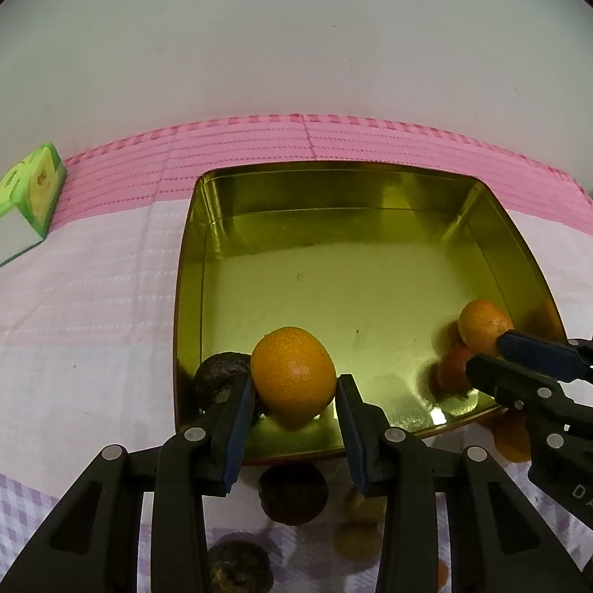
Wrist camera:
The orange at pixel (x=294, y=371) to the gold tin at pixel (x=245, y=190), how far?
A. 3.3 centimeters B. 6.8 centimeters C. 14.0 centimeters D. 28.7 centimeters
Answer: C. 14.0 centimeters
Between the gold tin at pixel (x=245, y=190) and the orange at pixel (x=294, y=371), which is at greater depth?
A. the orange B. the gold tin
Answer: B. the gold tin
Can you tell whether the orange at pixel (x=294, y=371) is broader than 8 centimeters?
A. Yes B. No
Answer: B. No
